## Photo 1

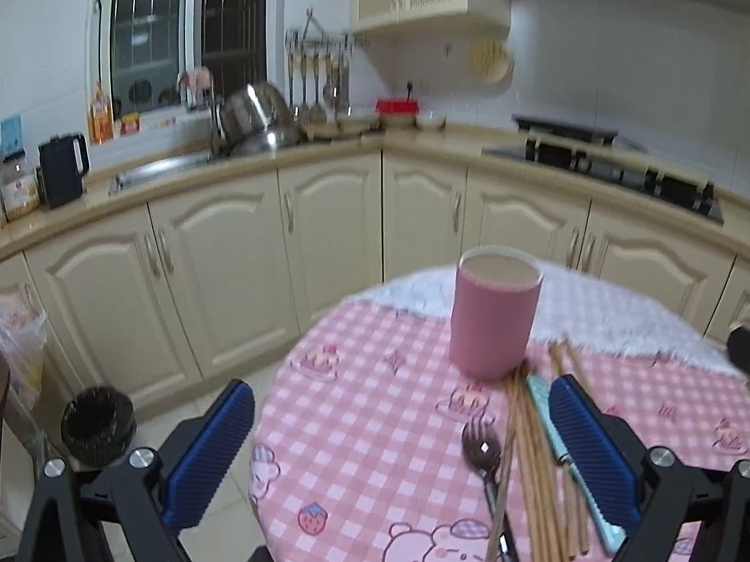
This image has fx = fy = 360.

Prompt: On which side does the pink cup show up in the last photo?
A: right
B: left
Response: A

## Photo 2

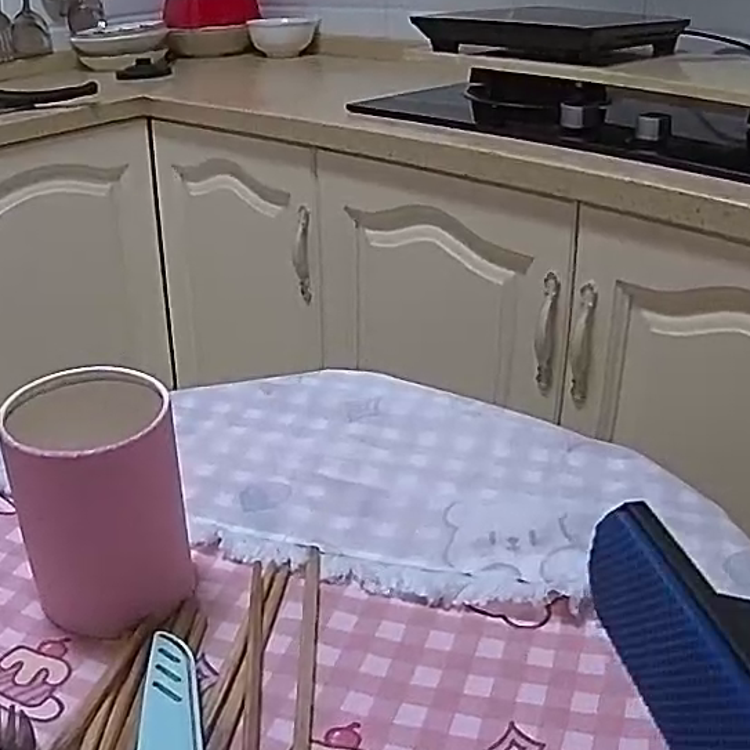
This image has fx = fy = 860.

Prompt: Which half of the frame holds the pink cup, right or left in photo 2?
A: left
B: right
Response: A

